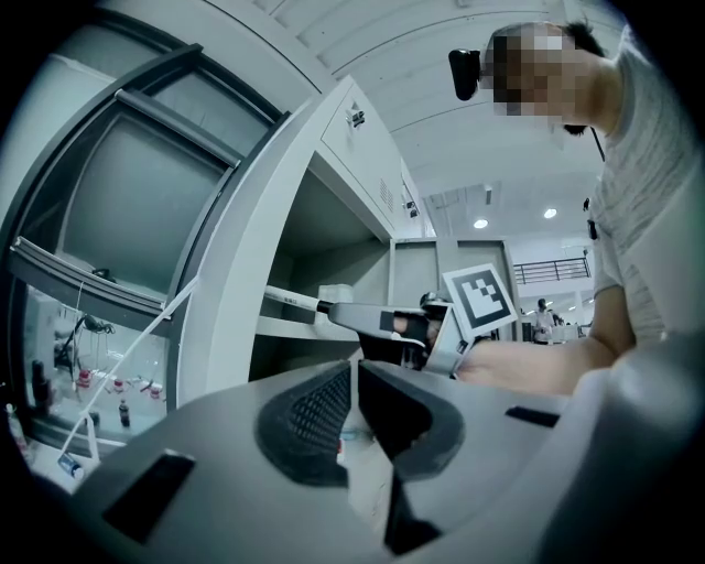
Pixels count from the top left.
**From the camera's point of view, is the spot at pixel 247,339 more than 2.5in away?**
Yep

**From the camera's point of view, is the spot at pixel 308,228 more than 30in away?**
Nope

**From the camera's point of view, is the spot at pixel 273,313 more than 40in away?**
Nope

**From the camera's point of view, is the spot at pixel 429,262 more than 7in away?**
Yep

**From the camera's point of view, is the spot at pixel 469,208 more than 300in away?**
Nope

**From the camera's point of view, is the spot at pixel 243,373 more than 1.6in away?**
Yep

